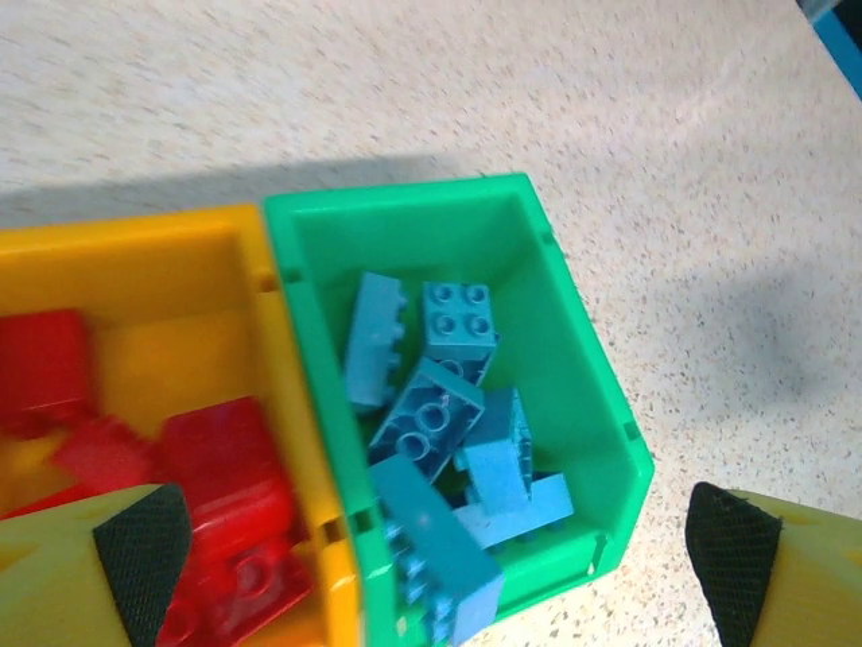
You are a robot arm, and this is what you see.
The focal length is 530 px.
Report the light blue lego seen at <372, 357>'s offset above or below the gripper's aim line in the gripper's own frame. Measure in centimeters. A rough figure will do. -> down 5 cm
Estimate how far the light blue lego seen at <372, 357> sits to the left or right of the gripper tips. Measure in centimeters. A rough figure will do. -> left 3 cm
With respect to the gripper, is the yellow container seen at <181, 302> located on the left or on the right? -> left
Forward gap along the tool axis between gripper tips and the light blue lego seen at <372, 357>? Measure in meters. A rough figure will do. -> 0.14 m
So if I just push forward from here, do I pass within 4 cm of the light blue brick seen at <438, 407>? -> no
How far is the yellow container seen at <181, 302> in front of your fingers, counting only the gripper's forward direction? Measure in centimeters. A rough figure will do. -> 14 cm
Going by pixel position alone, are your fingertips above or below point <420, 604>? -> above
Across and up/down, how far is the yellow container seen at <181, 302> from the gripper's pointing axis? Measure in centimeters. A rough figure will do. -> left 12 cm, down 3 cm
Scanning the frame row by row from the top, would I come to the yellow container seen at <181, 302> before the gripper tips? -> yes
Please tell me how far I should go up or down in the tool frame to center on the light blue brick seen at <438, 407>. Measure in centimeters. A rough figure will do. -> down 6 cm
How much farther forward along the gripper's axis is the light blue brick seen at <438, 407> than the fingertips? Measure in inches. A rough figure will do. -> 4 in
